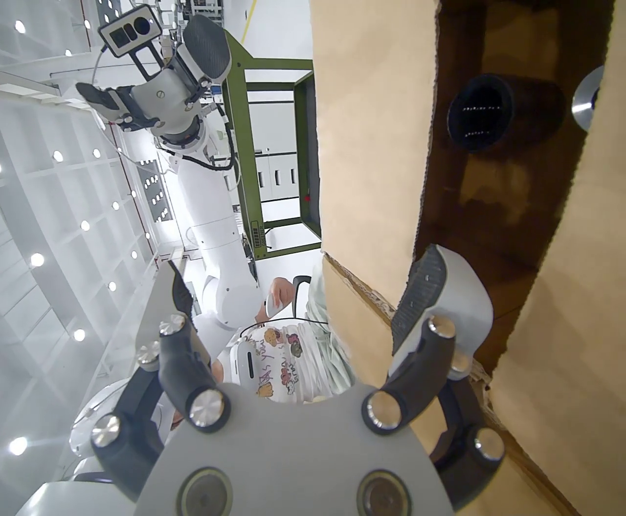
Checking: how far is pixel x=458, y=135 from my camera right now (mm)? approx. 170 millimeters
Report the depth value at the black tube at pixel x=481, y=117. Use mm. approx. 158 millimeters
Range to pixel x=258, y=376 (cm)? approx. 76.6 centimeters
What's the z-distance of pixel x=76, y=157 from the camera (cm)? approx. 472.1 centimeters
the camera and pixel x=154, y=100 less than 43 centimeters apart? yes
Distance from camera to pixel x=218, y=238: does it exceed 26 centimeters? yes
